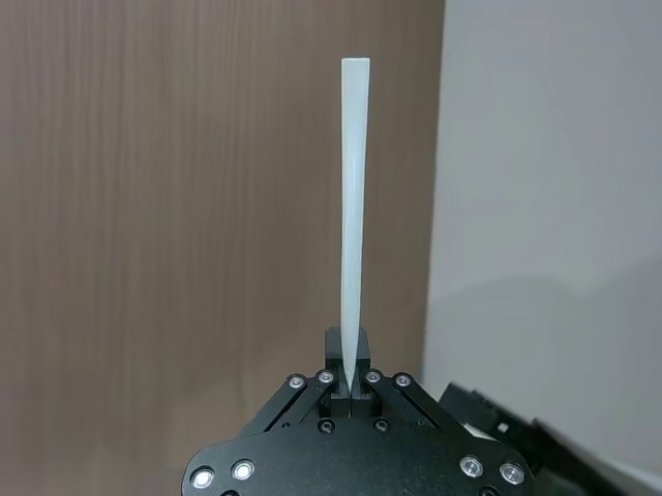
what depth is pixel 266,154 at
[A] 21.1 centimetres
[B] 11.3 centimetres
[C] 73.1 centimetres
[D] 39.2 centimetres
D
Length of the straight line joining pixel 36,203 and pixel 434,419?
[A] 15.9 centimetres
[B] 40.8 centimetres
[C] 25.5 centimetres
C
Given pixel 604,401 and pixel 452,351, return the one closer to the camera.
[A] pixel 452,351
[B] pixel 604,401
B
What's the range from the camera to pixel 36,203?
[A] 24.4 centimetres
[B] 14.2 centimetres
A
What's the camera depth reading for pixel 434,419?
[A] 25.5 centimetres
[B] 3.1 centimetres
[C] 6.3 centimetres
[D] 12.7 centimetres
D
Need depth of pixel 399,331 from the camera.
[A] 67.7 centimetres
[B] 155.3 centimetres
[C] 235.3 centimetres
[D] 102.5 centimetres
A
Give the depth of pixel 24,216 relative to the camera.
[A] 24.0 centimetres
[B] 7.2 centimetres
[C] 13.2 centimetres
A
